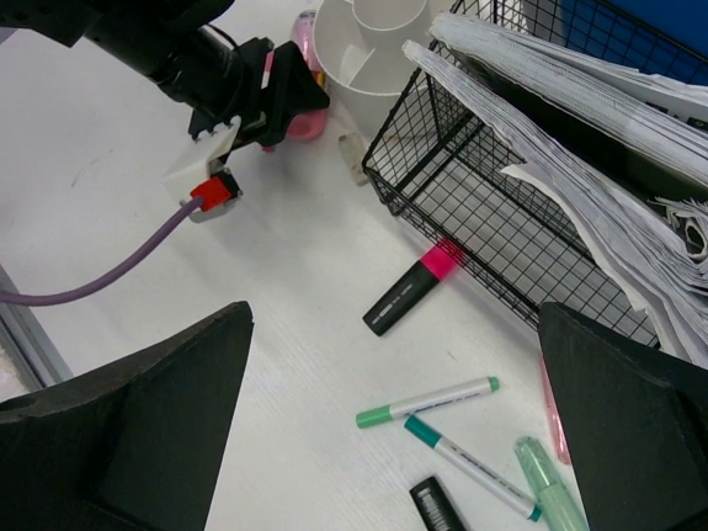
How long is a straight line from the fingertips to the pink cap near (x=441, y=259)?
=> roughly 28.2 centimetres
